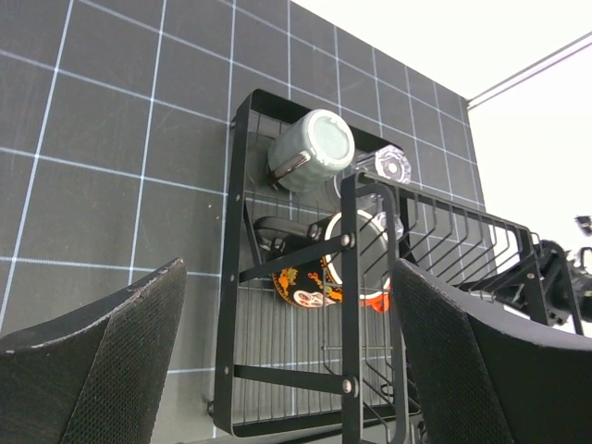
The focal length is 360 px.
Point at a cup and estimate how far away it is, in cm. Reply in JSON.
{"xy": [315, 150], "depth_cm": 43.6}
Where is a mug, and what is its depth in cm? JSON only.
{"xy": [311, 284], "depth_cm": 40.2}
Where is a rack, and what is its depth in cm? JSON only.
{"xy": [278, 381], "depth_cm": 29.1}
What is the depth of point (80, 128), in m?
0.399
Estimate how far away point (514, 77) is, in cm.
90.4
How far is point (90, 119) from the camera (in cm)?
40.7
